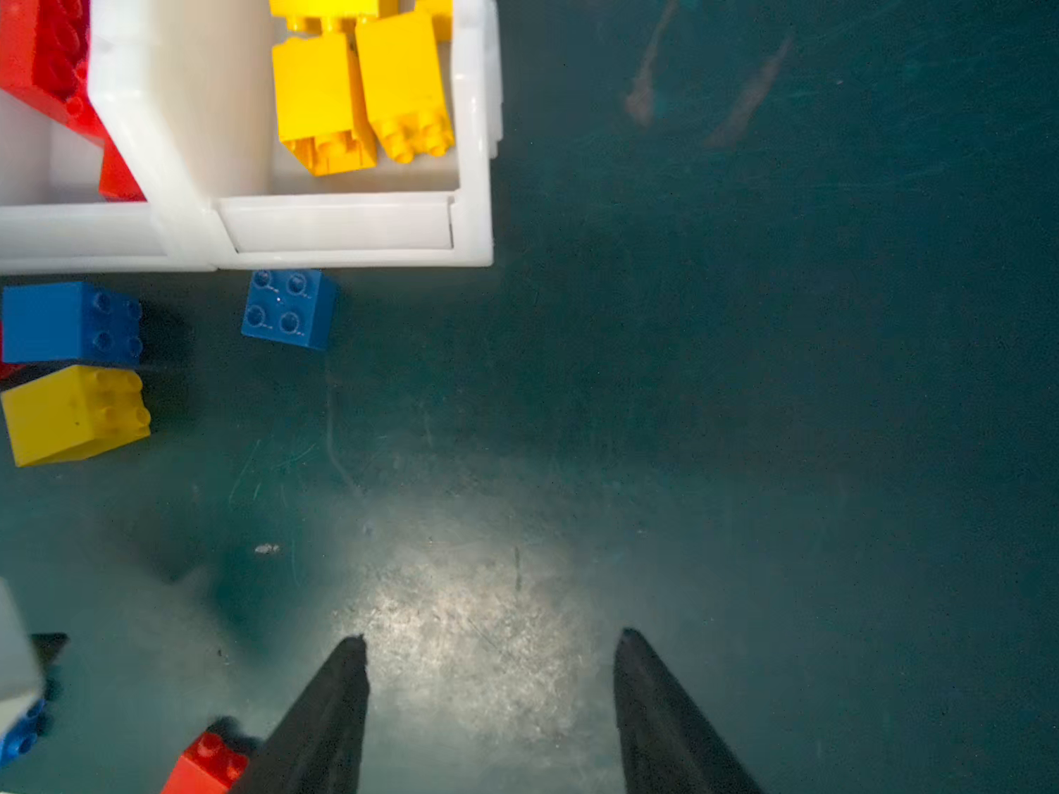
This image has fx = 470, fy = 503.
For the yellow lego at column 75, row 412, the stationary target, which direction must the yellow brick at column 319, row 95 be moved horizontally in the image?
Left
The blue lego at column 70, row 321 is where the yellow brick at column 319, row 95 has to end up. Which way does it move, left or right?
Left
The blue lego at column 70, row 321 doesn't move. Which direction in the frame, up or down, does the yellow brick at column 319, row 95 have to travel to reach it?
Down
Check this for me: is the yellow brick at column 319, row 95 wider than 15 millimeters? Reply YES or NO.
YES
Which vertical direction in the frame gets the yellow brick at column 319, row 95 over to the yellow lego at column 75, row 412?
Down
